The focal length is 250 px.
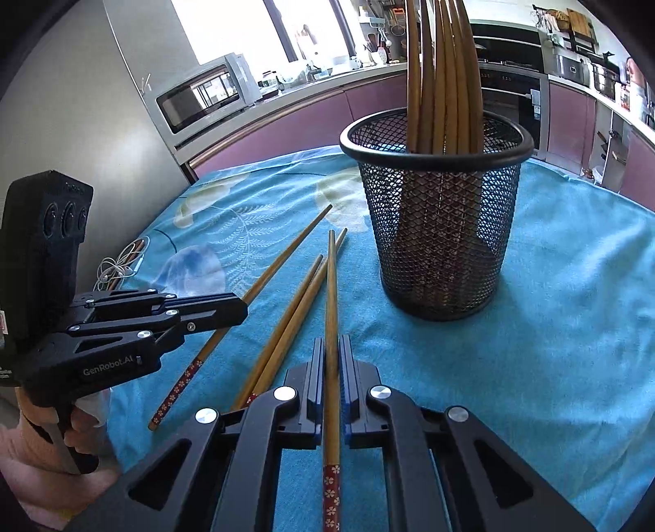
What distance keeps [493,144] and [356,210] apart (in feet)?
0.476

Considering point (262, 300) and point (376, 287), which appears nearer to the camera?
point (376, 287)

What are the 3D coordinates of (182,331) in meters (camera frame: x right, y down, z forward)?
(-0.079, 0.034, 0.117)

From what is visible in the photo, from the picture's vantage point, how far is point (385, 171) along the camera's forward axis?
0.294 feet

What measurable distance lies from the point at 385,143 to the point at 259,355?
152 mm

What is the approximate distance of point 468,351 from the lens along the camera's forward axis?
115 mm

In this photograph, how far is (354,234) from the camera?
209mm

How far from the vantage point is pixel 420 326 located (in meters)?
0.136

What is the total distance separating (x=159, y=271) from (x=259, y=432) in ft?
1.006

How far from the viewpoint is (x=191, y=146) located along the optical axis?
22.96 inches

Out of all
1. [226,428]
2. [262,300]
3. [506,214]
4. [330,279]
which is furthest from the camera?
[262,300]

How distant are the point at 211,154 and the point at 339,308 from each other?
689 millimetres

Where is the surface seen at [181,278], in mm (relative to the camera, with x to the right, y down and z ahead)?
(-163, 12, 248)

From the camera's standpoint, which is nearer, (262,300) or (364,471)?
(364,471)

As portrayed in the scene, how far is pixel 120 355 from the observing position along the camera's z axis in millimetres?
76

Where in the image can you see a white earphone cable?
(119,270)

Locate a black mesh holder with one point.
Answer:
(442, 229)

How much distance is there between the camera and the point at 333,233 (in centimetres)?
20.7

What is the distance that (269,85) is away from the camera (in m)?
1.190
